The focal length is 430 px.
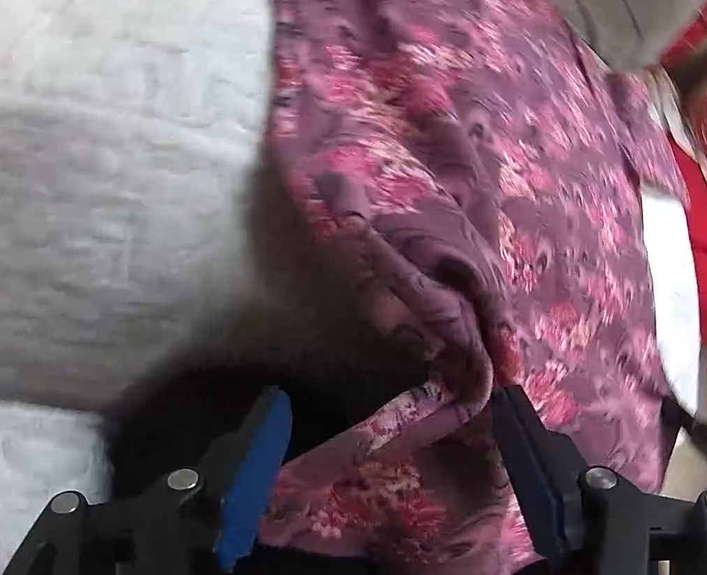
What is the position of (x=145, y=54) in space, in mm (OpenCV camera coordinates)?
(-91, -97, 146)

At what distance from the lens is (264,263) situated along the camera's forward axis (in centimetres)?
18.4

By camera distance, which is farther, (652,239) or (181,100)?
(652,239)

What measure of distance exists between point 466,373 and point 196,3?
0.20 metres

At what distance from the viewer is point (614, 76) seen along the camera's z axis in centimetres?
43.0

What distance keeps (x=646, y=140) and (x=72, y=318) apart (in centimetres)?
63.8

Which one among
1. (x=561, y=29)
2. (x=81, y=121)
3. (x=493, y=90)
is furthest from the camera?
(x=561, y=29)

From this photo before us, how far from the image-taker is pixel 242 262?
0.18 m

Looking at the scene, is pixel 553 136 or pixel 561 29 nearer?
pixel 553 136

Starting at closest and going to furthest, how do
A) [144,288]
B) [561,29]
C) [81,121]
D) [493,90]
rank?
1. [81,121]
2. [144,288]
3. [493,90]
4. [561,29]

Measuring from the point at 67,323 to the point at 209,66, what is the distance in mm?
124

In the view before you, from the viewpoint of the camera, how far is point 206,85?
16.0cm

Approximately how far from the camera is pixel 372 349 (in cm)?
21.8

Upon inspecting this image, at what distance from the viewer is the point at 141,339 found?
0.17 metres

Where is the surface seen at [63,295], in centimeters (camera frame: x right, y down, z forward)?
(-11.9, 0.3, 14.5)

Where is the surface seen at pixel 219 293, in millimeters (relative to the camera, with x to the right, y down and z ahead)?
(-58, 3, 179)

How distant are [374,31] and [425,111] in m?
0.06

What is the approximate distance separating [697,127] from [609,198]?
0.80m

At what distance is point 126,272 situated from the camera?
156 millimetres

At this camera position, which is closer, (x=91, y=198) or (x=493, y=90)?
(x=91, y=198)

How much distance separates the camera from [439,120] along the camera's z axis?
0.22 meters

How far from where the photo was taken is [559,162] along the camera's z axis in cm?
28.5

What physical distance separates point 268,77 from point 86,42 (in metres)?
0.09
